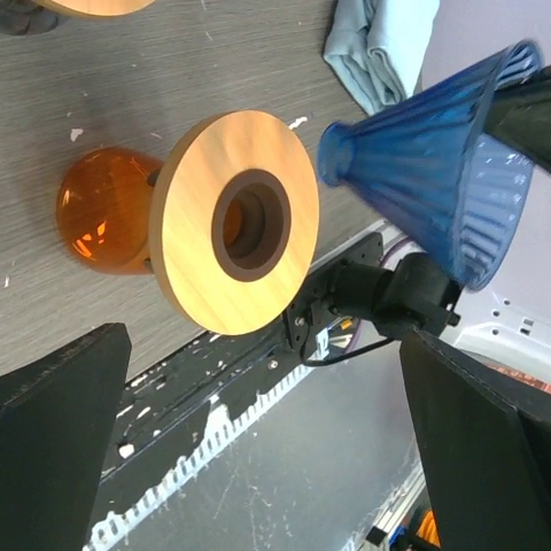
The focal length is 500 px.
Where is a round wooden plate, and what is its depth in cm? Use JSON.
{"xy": [238, 169], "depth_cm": 25.0}
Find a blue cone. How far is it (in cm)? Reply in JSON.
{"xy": [440, 178], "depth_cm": 17.8}
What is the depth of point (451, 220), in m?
0.177
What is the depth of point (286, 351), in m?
0.544
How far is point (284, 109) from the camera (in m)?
0.476
